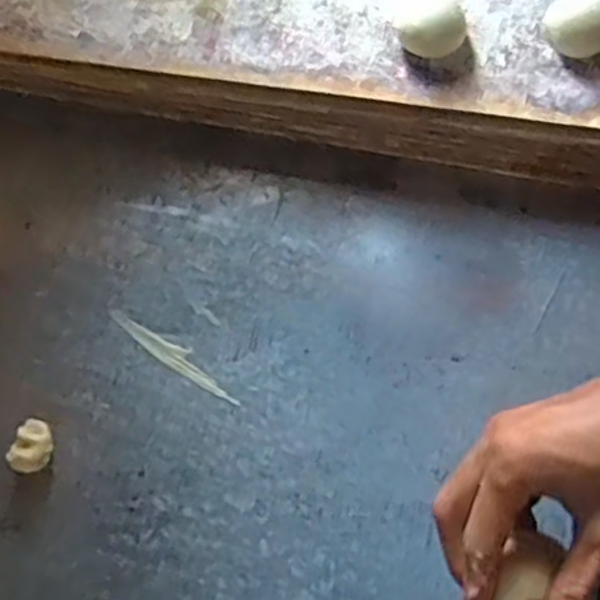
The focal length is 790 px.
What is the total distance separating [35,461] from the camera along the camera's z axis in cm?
50.6

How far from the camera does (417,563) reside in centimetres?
48.3

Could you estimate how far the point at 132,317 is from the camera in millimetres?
527

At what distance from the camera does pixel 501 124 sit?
484mm

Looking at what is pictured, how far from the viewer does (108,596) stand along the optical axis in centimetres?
49.4

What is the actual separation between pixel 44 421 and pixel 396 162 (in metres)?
0.281

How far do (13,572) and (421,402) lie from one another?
0.258m

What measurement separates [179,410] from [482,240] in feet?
0.735

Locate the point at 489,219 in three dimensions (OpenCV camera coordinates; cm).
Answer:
(13.0, -5.6, 52.9)

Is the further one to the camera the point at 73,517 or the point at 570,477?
the point at 73,517

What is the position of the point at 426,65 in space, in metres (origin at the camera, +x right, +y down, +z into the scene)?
(0.083, -0.153, 0.490)

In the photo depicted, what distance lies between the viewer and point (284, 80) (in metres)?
0.495

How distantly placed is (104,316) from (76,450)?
82mm

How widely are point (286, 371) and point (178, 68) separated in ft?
0.679

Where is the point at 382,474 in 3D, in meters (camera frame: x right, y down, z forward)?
(0.052, 0.103, 0.498)

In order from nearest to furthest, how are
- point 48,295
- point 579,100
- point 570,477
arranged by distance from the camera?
point 570,477 → point 579,100 → point 48,295

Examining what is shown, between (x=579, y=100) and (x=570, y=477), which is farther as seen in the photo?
(x=579, y=100)

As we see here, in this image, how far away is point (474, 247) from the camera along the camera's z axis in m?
0.523

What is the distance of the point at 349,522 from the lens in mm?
492

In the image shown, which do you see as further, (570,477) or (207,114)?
(207,114)

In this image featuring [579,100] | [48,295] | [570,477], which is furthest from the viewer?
[48,295]

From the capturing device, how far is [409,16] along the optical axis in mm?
489

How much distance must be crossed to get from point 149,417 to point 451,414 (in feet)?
0.616
